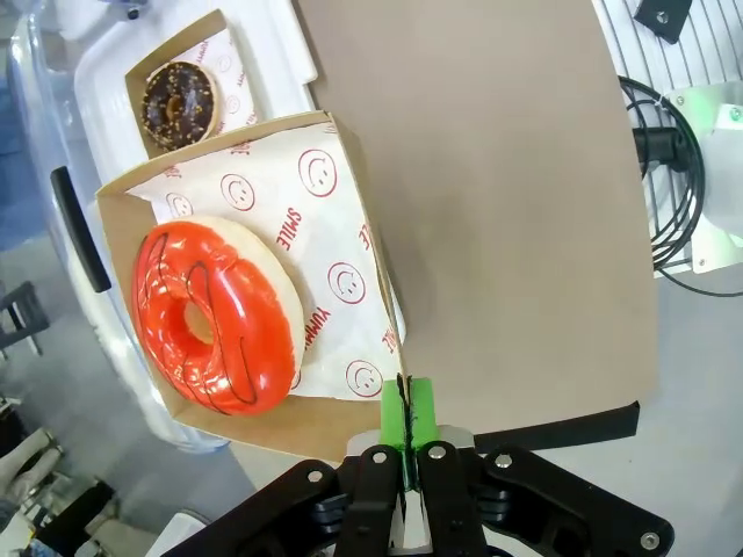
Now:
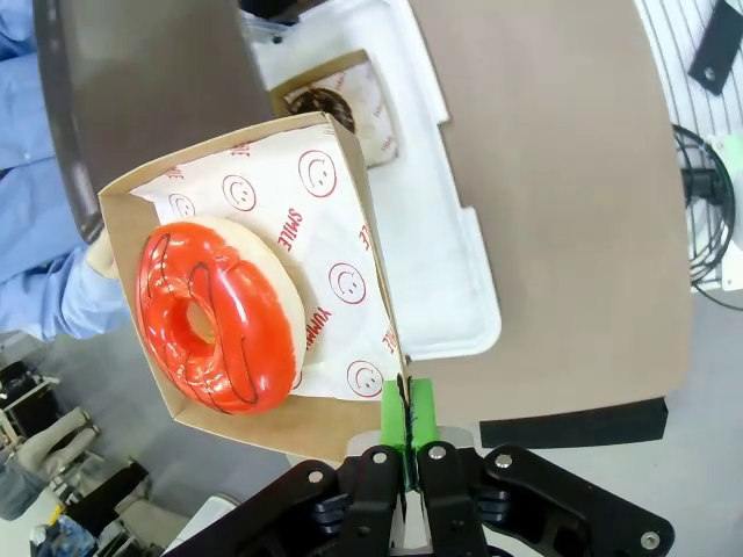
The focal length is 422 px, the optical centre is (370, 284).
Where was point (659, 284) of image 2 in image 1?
[611, 271]
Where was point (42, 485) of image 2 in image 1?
[12, 509]
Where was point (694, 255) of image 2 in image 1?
[657, 233]
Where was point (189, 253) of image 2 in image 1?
moved
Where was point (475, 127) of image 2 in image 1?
[355, 86]
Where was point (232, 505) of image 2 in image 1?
[198, 520]
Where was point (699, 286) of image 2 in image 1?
[664, 269]
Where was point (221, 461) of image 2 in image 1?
[182, 477]
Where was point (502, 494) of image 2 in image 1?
on the gripper
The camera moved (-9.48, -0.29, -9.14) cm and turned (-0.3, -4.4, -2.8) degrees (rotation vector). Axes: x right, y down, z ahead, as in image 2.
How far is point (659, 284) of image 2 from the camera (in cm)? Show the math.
Match in image 1: (611, 271)
Lens distortion: too large to triangulate
Depth by eye: about 42.7 cm
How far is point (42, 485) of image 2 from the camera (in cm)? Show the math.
Match in image 1: (12, 509)
Lens distortion: too large to triangulate
Depth by eye: about 285.1 cm
